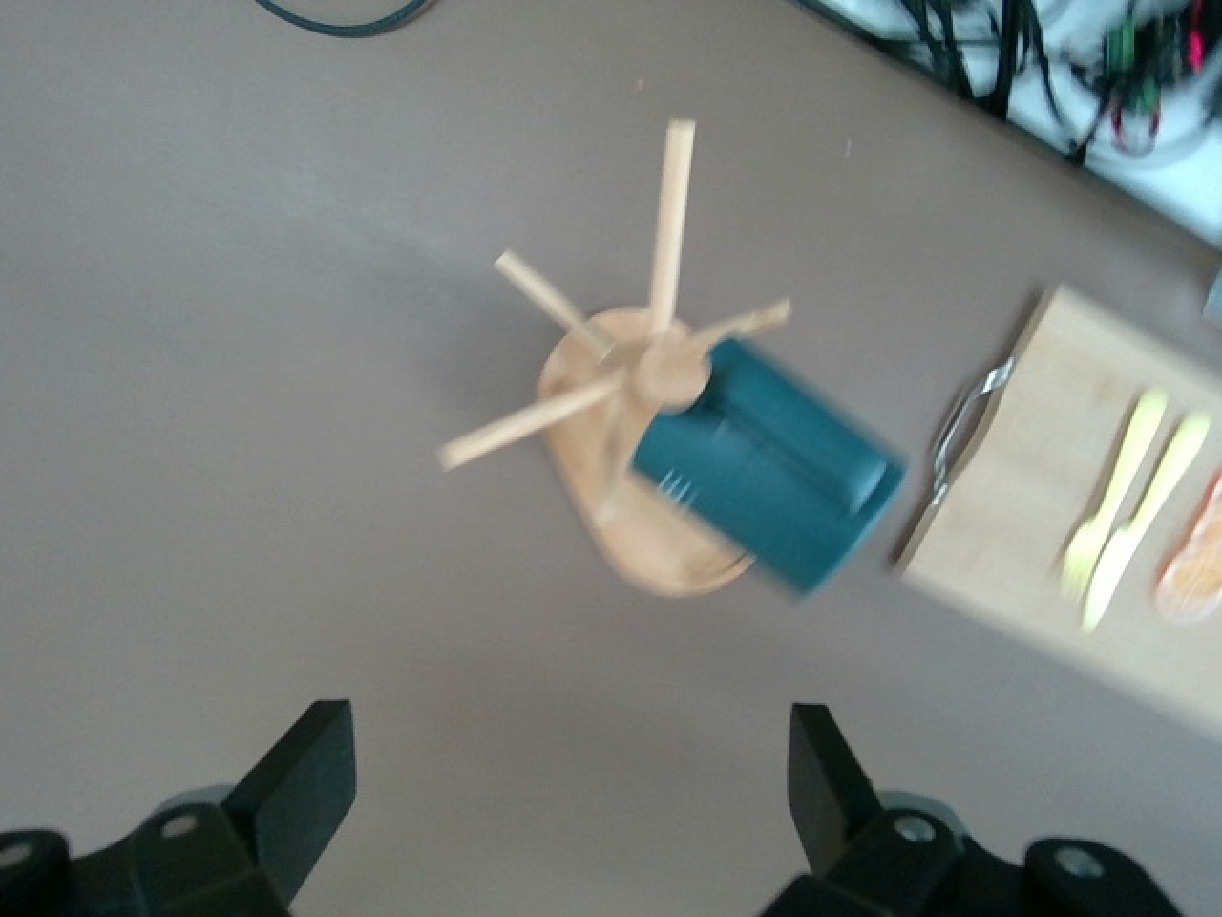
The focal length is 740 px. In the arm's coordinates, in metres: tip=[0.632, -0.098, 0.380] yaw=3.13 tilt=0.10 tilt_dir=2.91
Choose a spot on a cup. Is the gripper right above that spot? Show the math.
Cup: at (764, 490)
Spot straight below the gripper: (553, 495)
Offset right in the picture ≈ 0.083 m
Offset up in the picture ≈ 0.037 m
Picture right, in the arm's axes = (cos(yaw), sin(yaw)) = (cos(3.13), sin(3.13)) = (-1.000, 0.012)
Picture up, in the arm's axes = (-sin(yaw), cos(yaw)) = (-0.012, -1.000)
Move = offset right * picture right + offset up * picture up = 0.083 * (-1.000, 0.012) + 0.037 * (-0.012, -1.000) = (-0.083, -0.036) m
Target = tip + move = (0.632, -0.098) + (-0.083, -0.036) = (0.549, -0.134) m
Distance to move = sqrt((-0.083)^2 + (-0.036)^2) = 0.090 m
Lined up (within 0.02 m)? 0.090 >= 0.02, so no
